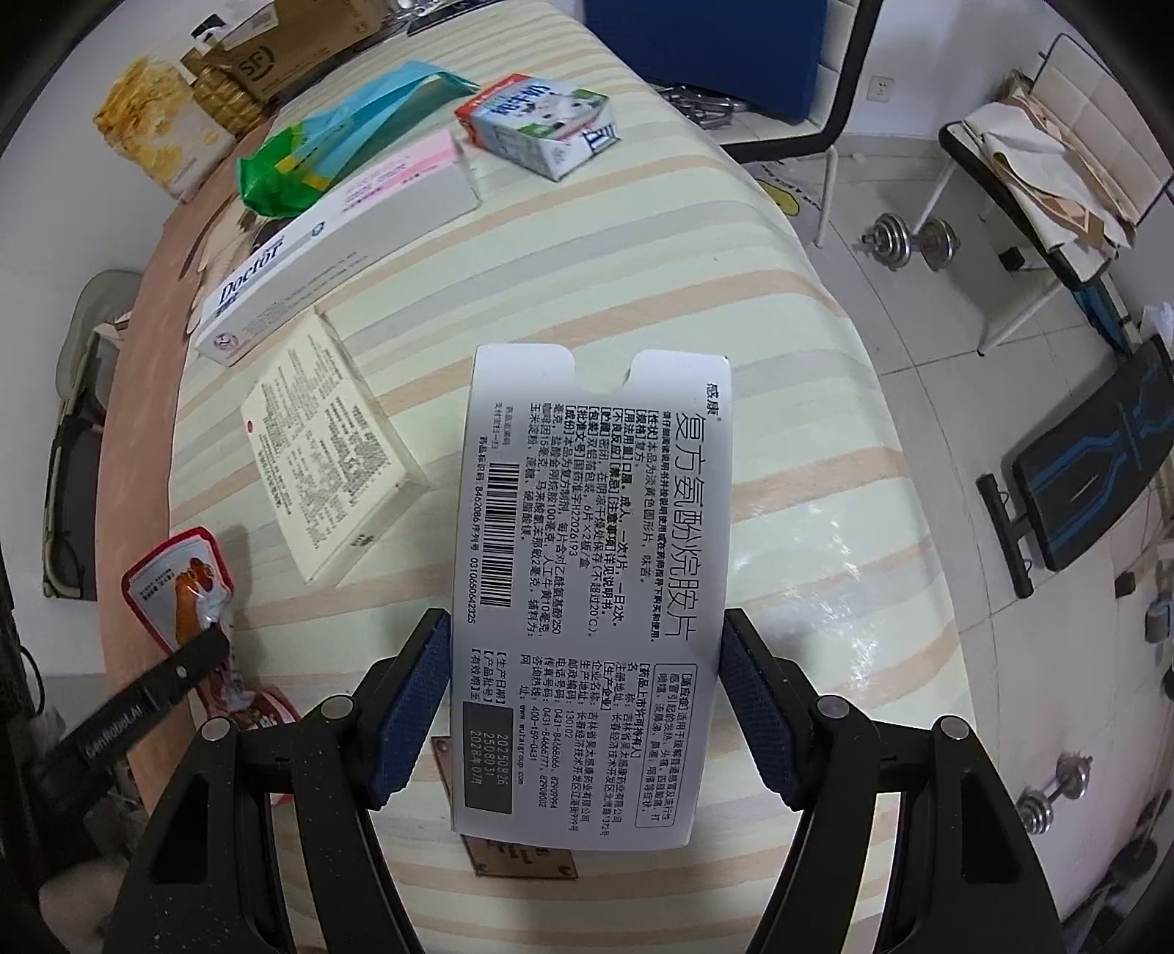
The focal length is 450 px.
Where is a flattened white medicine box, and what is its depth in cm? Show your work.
Position in the image: (592, 557)
Edge pixels: (452, 588), (723, 608)
Apparent span = sqrt((723 - 452)^2 + (608 - 588)^2) = 272 px
Physical span ≈ 6.9 cm
Depth = focal length * physical span / apparent span = 450 * 6.9 / 272 = 11.4 cm
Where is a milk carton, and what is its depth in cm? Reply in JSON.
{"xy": [544, 124], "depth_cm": 16.3}
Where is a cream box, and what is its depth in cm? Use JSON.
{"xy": [322, 439], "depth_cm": 17.7}
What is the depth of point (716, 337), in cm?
16.2
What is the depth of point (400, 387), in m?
0.192
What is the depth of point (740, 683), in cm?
9.4
